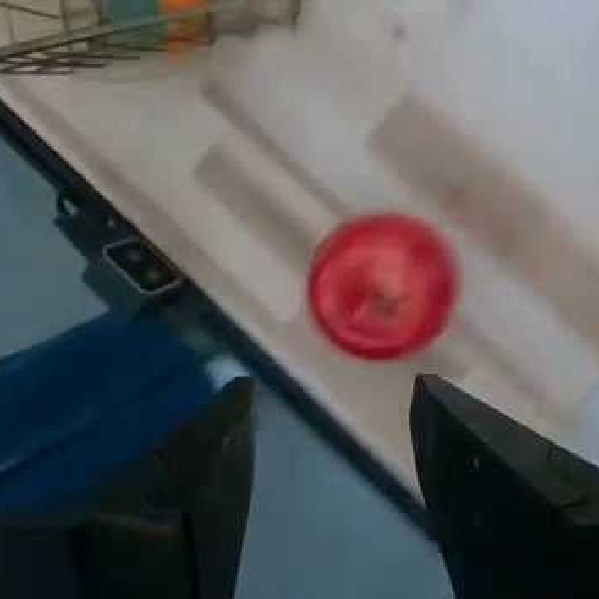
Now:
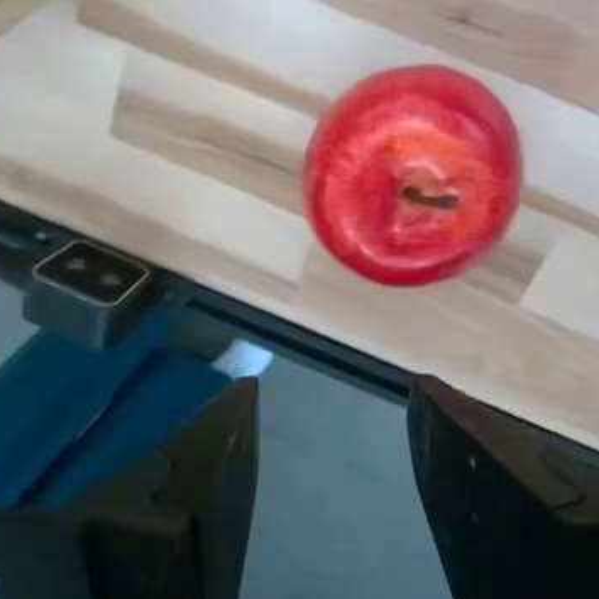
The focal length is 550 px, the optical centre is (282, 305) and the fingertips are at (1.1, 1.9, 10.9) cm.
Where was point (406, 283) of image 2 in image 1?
[356, 354]
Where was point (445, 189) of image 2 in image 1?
[396, 301]
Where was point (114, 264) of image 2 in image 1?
[158, 265]
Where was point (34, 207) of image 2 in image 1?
[115, 201]
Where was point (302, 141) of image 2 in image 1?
[321, 233]
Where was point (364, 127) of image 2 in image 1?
[360, 245]
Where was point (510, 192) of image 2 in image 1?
[440, 317]
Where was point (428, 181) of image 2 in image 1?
[388, 293]
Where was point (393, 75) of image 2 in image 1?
[390, 219]
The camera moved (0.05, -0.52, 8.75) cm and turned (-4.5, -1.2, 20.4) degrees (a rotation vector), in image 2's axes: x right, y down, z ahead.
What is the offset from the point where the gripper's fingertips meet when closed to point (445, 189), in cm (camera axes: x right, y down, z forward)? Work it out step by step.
In image 1: (396, 301)
Lens distortion: small
Corrected for the turn = (396, 301) rotated by (4.5, 1.2, -20.4) degrees = (392, 216)
Shift in x = 392 - 445 = -53 px
Pixels from centre = 392 - 282 = 110 px
Depth = (focal length * move right - pixels from centre * move ahead) / shift = (550 * 0.05 - 110 * 8.75) / (-53) = (27.5 - 962.5) / (-53) = -935 / (-53) = 17.6 cm
Right of the camera = (x - centre x) * depth / focal length = (445 - 282) * 17.6 / 550 = 5.2 cm
Down from the camera = (y - centre y) * depth / focal length = (189 - 305) * 17.6 / 550 = -3.7 cm
Offset = (right, down, depth) - fingertips = (5.2, -3.7, 17.6) - (1.1, 1.9, 10.9) = (4.1, -5.6, 6.7) cm
Between the fingers? no
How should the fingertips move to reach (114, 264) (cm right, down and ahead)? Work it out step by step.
In image 1: (158, 265)
Lens distortion: small
Corrected for the turn = (158, 265) rotated by (4.5, 1.2, -20.4) degrees = (155, 266)
Shift in x = 155 - 114 = 41 px
Pixels from centre = 155 - 282 = -127 px
Depth = (focal length * move right - pixels from centre * move ahead) / shift = (550 * 0.05 - (-127) * 8.75) / 41 = (27.5 - (-1111.25)) / 41 = 1138.75 / 41 = 27.8 cm
Right of the camera = (x - centre x) * depth / focal length = (114 - 282) * 27.8 / 550 = -8.5 cm
Down from the camera = (y - centre y) * depth / focal length = (264 - 305) * 27.8 / 550 = -2.1 cm
Offset = (right, down, depth) - fingertips = (-8.5, -2.1, 27.8) - (1.1, 1.9, 10.9) = (-9.6, -4.0, 16.9) cm
Between the fingers? no
